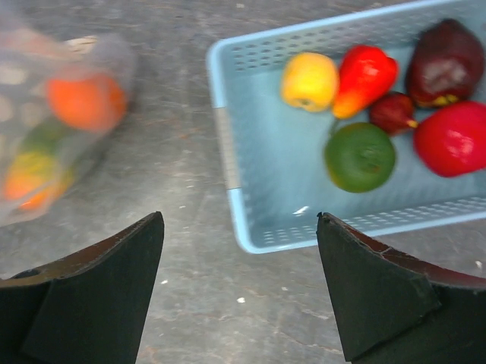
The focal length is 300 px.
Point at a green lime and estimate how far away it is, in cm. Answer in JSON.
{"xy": [360, 155], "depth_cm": 30.3}
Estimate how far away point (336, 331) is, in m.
0.36
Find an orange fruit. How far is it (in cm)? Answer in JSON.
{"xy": [89, 104], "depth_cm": 32.0}
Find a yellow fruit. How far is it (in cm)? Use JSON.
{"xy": [309, 86], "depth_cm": 30.6}
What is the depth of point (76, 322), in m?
0.07
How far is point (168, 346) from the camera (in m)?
0.37
